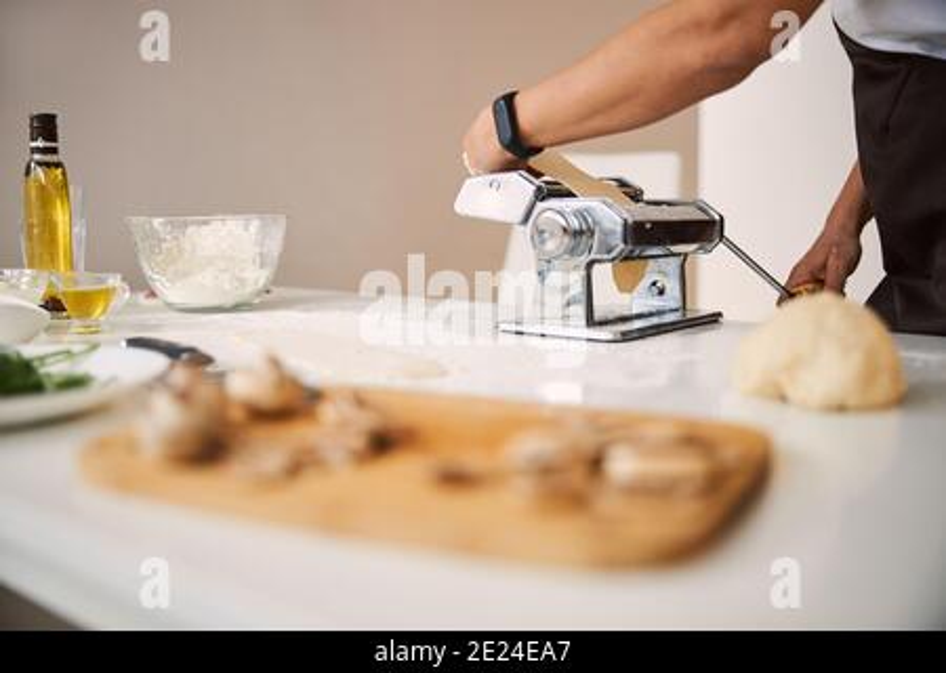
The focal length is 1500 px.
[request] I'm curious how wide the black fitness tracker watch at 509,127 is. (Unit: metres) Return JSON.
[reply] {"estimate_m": 0.02}
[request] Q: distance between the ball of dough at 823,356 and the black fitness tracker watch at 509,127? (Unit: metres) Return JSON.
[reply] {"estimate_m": 0.49}
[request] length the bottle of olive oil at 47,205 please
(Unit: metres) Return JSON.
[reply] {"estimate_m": 0.21}
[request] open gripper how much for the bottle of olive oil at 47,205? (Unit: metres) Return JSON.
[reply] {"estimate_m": 0.05}
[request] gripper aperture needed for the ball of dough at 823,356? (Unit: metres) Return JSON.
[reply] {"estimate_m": 0.12}
